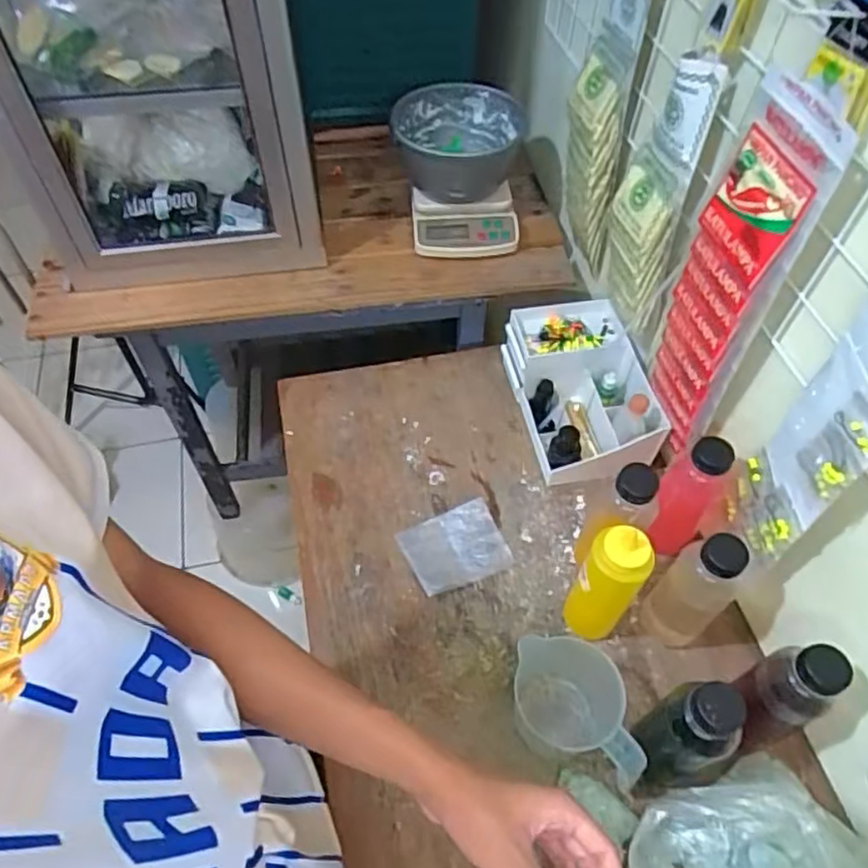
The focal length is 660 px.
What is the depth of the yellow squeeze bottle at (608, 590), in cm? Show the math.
Opposite edges: (636, 527), (582, 638)
Actual size: about 12.8 cm
Size in the image = sqrt((636 - 582)^2 + (638 - 527)^2) = 123 px
Depth = focal length * actual size / size in the image = 660 * 12.8 / 123 = 68.7 cm
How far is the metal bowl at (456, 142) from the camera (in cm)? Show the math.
Opposite edges: (390, 131), (523, 131)
Actual size: about 19.7 cm
Size in the image = 523 - 390 = 133 px
Depth = focal length * actual size / size in the image = 660 * 19.7 / 133 = 97.8 cm
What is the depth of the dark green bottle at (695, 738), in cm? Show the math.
Opposite edges: (630, 734), (743, 734)
Actual size: about 10.2 cm
Size in the image = 743 - 630 = 113 px
Depth = focal length * actual size / size in the image = 660 * 10.2 / 113 = 59.6 cm
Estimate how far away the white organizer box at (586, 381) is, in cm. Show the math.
Opposite edges: (549, 305), (612, 477)
Actual size: about 24.3 cm
Size in the image = sqrt((612 - 549)^2 + (477 - 305)^2) = 183 px
Depth = focal length * actual size / size in the image = 660 * 24.3 / 183 = 87.6 cm
